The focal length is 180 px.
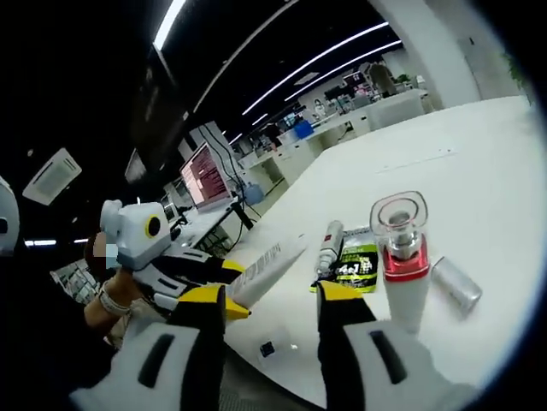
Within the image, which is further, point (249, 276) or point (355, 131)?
point (355, 131)

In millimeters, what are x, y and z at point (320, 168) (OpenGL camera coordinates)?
(240, 177, -839)

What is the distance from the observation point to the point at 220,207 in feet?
2.119

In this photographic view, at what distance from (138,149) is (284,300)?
0.946 meters

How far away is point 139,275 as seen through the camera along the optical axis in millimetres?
144

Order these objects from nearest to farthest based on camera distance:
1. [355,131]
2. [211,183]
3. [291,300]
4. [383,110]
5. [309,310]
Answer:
[309,310]
[291,300]
[211,183]
[383,110]
[355,131]

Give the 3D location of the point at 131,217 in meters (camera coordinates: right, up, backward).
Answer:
(-0.148, -0.013, -0.147)

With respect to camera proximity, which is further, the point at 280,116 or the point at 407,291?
the point at 280,116

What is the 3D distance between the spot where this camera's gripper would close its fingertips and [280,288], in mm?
220

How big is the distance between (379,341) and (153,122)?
75.4cm

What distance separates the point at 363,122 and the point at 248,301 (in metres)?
2.392

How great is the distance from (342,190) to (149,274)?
52.0 cm

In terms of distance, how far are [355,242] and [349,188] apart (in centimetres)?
24.3

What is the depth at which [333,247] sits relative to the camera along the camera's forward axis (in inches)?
11.79

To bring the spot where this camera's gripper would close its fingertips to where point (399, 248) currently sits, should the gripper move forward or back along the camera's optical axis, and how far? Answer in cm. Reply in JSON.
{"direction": "back", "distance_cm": 4.0}

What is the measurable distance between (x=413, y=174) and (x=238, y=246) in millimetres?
584

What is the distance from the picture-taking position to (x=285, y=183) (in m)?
3.894

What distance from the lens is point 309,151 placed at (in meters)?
2.634

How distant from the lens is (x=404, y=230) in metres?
0.078

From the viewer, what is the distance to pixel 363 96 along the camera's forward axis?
123.95 inches

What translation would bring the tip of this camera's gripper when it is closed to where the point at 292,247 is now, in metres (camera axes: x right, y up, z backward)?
(0.008, 0.018, -0.029)

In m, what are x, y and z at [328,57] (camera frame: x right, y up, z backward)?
(1.653, 4.253, -3.719)

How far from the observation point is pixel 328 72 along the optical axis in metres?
4.067

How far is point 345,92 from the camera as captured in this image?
3.856 meters

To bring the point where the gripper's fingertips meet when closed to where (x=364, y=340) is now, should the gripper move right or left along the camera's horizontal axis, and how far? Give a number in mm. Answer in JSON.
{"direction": "right", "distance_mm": 26}

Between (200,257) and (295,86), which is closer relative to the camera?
(200,257)

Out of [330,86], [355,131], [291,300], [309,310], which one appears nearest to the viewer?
[309,310]
